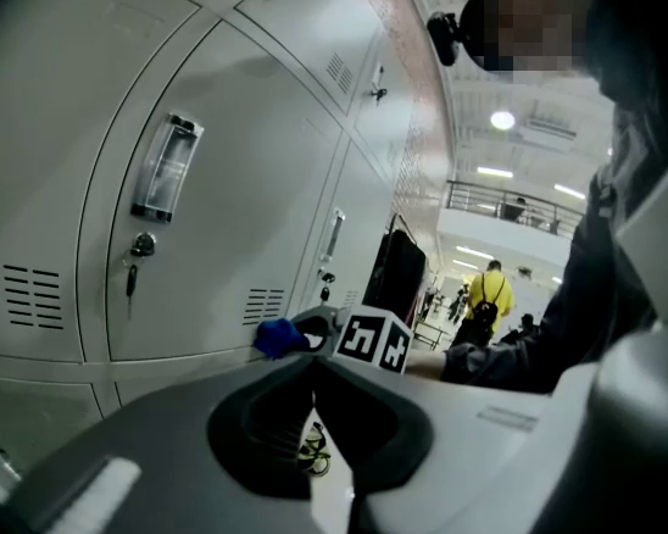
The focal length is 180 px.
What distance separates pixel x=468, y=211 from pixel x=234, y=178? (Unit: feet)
about 15.0 feet
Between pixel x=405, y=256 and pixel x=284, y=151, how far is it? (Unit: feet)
about 3.8 feet
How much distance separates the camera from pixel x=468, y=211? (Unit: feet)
about 11.4 feet
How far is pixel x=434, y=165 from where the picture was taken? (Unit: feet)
about 8.1 feet
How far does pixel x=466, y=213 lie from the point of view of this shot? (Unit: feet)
about 11.1 feet
